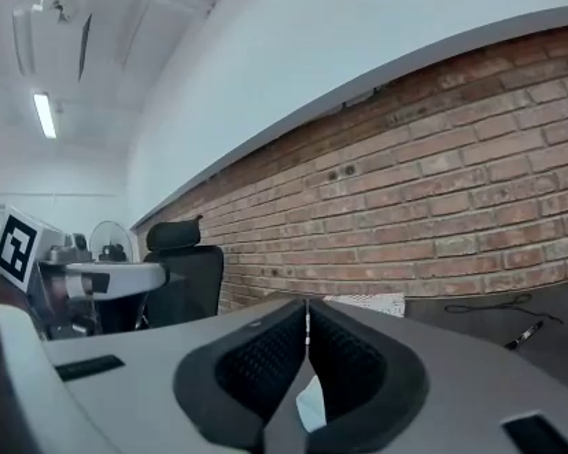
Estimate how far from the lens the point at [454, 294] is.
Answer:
46.6 centimetres
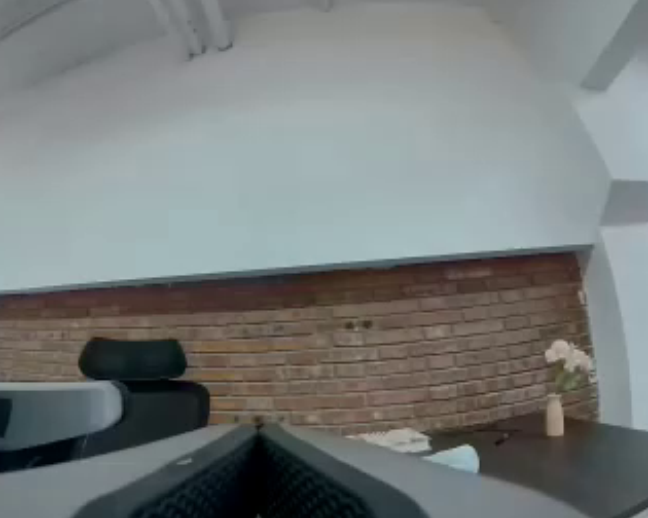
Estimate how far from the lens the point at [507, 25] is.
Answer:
157.8 centimetres
